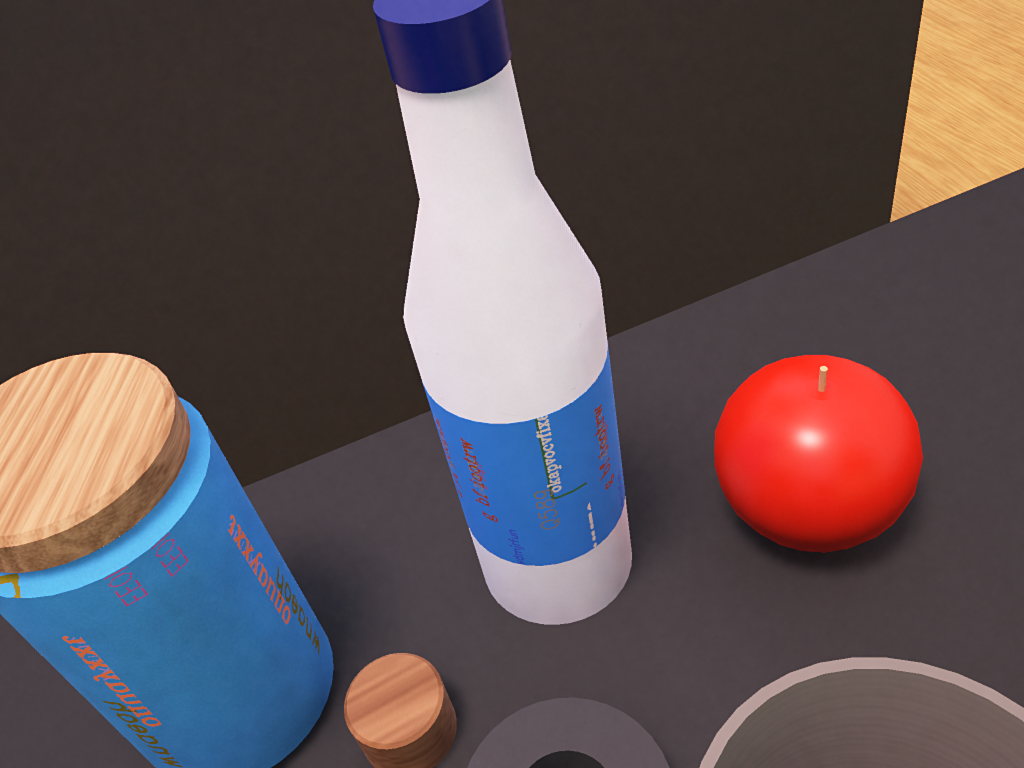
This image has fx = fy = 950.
The distance of the bottle at column 506, row 323 from the jar at column 151, row 569 is about 116 millimeters.
When the surface at column 869, row 284 and the jar at column 151, row 569 are compared by camera distance, the farther is the surface at column 869, row 284.
As the crow flies, the surface at column 869, row 284 to the cylinder at column 400, row 712 is 303 millimeters.
From the lens, the cylinder at column 400, row 712 is about 319 millimeters away.
In terms of distance to the camera, between the bottle at column 506, row 323 and the surface at column 961, row 76 the larger belongs to the surface at column 961, row 76.
The straight-line distance between the surface at column 861, row 290 and the surface at column 440, row 190 is 290 millimeters.
The surface at column 440, row 190 appears at a camera distance of 243 millimeters.
The distance from the camera to the surface at column 618, row 379 is 448 millimeters.
